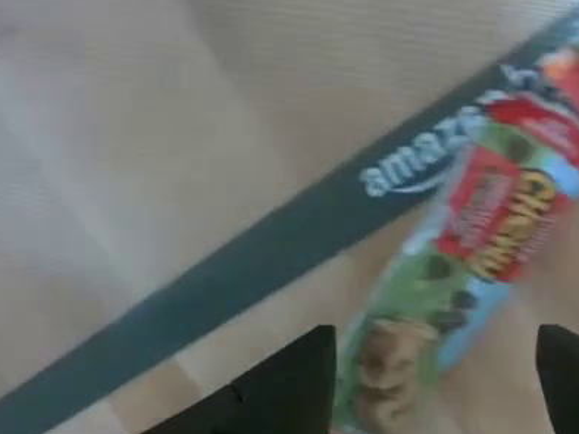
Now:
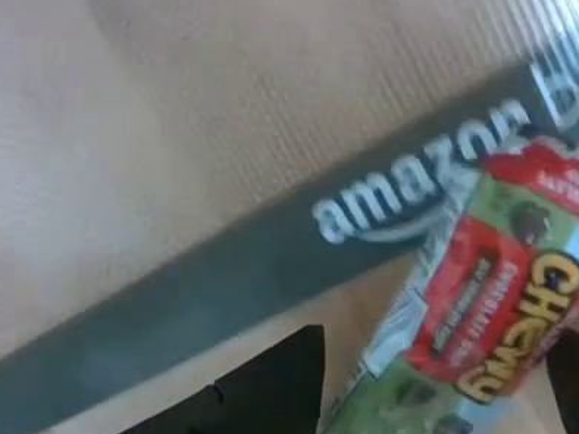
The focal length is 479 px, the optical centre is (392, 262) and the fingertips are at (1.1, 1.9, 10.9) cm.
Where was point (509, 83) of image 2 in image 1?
[487, 78]
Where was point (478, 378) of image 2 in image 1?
[484, 261]
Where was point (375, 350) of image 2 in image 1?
[411, 245]
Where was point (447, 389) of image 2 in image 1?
[461, 268]
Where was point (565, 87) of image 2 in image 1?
[527, 76]
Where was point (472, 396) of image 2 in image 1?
[479, 275]
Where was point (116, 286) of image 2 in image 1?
[220, 242]
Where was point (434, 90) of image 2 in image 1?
[439, 87]
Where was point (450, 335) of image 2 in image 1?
[465, 225]
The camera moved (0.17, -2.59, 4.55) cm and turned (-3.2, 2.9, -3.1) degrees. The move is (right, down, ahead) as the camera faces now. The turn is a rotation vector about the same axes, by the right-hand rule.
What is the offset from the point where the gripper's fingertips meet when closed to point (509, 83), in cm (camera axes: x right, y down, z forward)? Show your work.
In image 1: (487, 78)
Lens distortion: small
Corrected for the turn = (487, 78) rotated by (3.2, -2.9, 3.1) degrees = (475, 53)
Disparity in x = 475 - 509 = -34 px
Pixels from centre = 475 - 392 = 83 px
Depth = (focal length * move right - pixels from centre * move ahead) / disparity = (479 * 0.17 - 83 * 4.55) / (-34) = (81.43 - 377.65) / (-34) = -296.22 / (-34) = 8.7 cm
Right of the camera = (x - centre x) * depth / focal length = (509 - 392) * 8.7 / 479 = 2.1 cm
Down from the camera = (y - centre y) * depth / focal length = (83 - 262) * 8.7 / 479 = -3.3 cm
From the fingertips = (right, down, depth) - fingertips = (2.1, -3.3, 8.7) - (1.1, 1.9, 10.9) = (1.0, -5.2, -2.2) cm
Between the fingers? no
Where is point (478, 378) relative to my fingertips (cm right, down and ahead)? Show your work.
In image 1: (484, 261)
Lens distortion: small
Corrected for the turn = (484, 261) rotated by (3.2, -2.9, 3.1) degrees = (460, 239)
Disparity in y = 239 - 378 = -139 px
Pixels from centre = 239 - 262 = -23 px
Depth = (focal length * move down - pixels from centre * move ahead) / disparity = (479 * (-2.59) - (-23) * 4.55) / (-139) = (-1240.61 - (-104.65)) / (-139) = -1135.96 / (-139) = 8.2 cm
Right of the camera = (x - centre x) * depth / focal length = (478 - 392) * 8.2 / 479 = 1.5 cm
Down from the camera = (y - centre y) * depth / focal length = (378 - 262) * 8.2 / 479 = 2.0 cm
From the fingertips = (right, down, depth) - fingertips = (1.5, 2.0, 8.2) - (1.1, 1.9, 10.9) = (0.4, 0.1, -2.7) cm
Between the fingers? maybe
